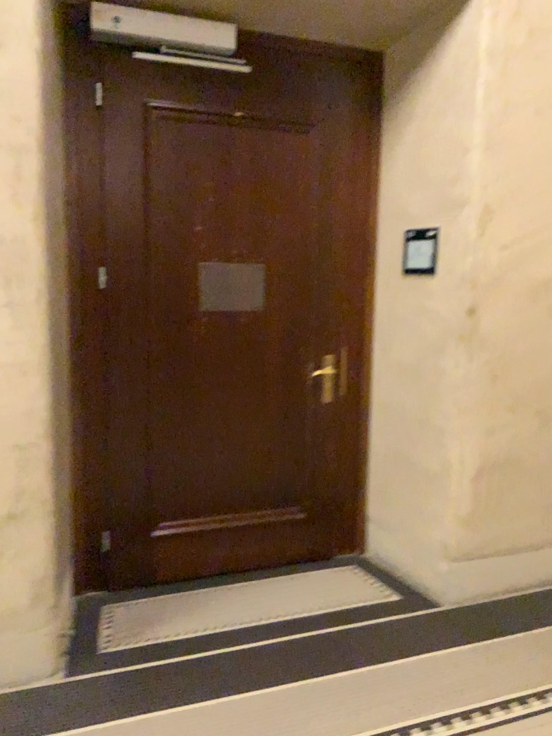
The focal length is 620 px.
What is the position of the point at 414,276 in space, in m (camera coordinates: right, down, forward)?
(0.64, -0.42, 2.87)

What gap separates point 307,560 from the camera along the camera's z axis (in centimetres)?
321

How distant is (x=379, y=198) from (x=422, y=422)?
1110 mm

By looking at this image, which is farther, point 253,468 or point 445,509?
point 253,468

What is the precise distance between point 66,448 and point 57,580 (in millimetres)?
559

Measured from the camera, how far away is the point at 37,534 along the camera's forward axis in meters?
2.22

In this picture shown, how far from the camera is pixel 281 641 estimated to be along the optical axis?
2.50m

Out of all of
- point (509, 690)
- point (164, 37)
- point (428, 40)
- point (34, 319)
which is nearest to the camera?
point (34, 319)

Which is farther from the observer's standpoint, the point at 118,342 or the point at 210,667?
the point at 118,342

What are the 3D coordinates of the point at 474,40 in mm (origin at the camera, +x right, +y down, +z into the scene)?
(801, -1322, 2506)

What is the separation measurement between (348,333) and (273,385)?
0.48 metres

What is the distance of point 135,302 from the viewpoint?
8.95ft

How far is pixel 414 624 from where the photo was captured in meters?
2.66

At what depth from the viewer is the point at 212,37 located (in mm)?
2592

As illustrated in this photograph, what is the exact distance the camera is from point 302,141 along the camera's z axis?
288cm

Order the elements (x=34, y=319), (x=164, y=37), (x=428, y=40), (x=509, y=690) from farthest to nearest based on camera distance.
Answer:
(x=428, y=40)
(x=164, y=37)
(x=509, y=690)
(x=34, y=319)

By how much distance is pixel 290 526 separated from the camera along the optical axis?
316 centimetres

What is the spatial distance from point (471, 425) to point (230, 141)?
1.67 m

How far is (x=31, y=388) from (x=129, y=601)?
48.5 inches

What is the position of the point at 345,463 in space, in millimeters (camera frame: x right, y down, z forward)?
(356, 509, 3238)

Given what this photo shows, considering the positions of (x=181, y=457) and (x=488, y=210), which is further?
(x=181, y=457)

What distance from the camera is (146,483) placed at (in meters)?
2.87

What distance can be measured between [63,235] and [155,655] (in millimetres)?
1737
